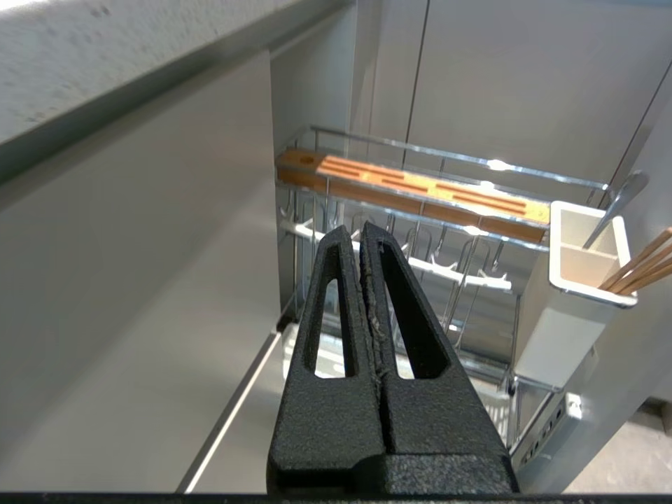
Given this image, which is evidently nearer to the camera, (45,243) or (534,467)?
(45,243)

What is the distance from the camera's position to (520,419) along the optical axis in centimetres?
73.9

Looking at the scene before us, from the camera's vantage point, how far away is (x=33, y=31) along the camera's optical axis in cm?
15.3

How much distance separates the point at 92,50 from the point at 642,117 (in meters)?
0.696

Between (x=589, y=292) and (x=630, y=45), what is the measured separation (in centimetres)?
35.7

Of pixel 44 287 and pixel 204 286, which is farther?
pixel 204 286

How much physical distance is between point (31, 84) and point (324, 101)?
1.864ft

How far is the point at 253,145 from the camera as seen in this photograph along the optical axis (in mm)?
397

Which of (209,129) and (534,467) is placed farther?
(534,467)

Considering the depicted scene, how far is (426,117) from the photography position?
28.74 inches

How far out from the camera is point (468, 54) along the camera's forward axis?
2.150 ft

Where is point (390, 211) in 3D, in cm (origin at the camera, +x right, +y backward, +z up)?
(7.2, -61.7, 5.4)

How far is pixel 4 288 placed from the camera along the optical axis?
19.7 centimetres

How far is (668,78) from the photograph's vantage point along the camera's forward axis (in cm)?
60.2

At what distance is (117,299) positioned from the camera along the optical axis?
0.896 ft

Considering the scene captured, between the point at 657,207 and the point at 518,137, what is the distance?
23.8cm

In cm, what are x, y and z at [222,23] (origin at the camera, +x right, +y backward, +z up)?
(-6.7, -26.4, 13.4)
